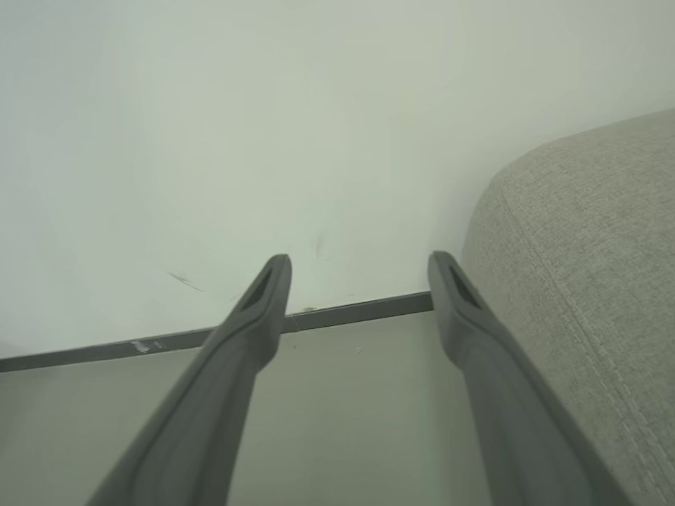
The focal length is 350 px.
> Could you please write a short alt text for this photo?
Open gripper facing a scuffed wall
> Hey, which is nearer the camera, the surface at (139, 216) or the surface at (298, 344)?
surface at (139, 216)
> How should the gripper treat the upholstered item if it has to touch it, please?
Press gently and avoid snagging the fabric
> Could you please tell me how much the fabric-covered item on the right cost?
I'm afraid the photo can't show what the fabric-covered item cost.
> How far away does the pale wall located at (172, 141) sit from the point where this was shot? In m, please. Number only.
0.431
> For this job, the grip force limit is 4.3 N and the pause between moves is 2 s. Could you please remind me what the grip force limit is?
4.3 N
